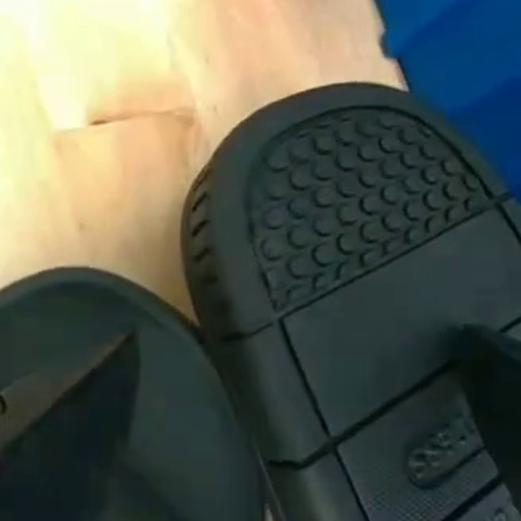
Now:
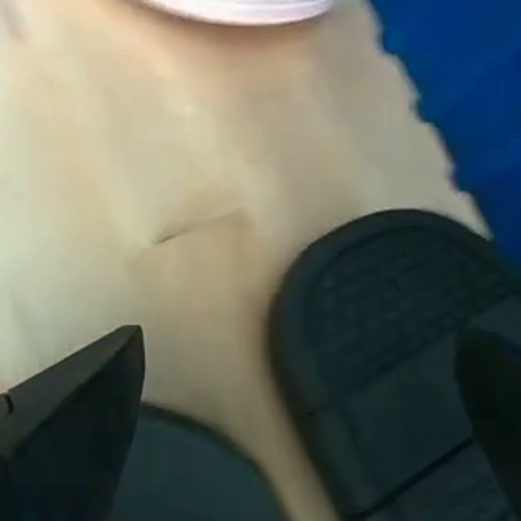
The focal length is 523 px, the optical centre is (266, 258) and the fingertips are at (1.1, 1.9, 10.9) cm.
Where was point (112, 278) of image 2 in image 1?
[32, 156]
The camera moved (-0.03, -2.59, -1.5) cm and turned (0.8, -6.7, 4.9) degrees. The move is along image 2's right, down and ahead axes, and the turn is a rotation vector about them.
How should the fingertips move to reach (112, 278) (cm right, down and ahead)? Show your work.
In image 1: (32, 156)
Lens distortion: small
Corrected for the turn = (32, 156) rotated by (-0.8, 6.7, -4.9) degrees = (95, 185)
Parallax in y = 185 - 278 = -93 px
Pixels from centre = 185 - 258 = -73 px
Depth = (focal length · move down - pixels from centre · move ahead) / parallax = (523 · (-2.59) - (-73) · (-1.5)) / (-93) = (-1354.57 - 109.5) / (-93) = -1464.07 / (-93) = 15.7 cm
Right of the camera = (x - centre x) · depth / focal length = (112 - 266) · 15.7 / 523 = -4.6 cm
Down from the camera = (y - centre y) · depth / focal length = (278 - 258) · 15.7 / 523 = 0.6 cm
From the fingertips = (right, down, depth) - fingertips = (-4.6, 0.6, 15.7) - (1.1, 1.9, 10.9) = (-5.7, -1.3, 4.8) cm
Between the fingers? no
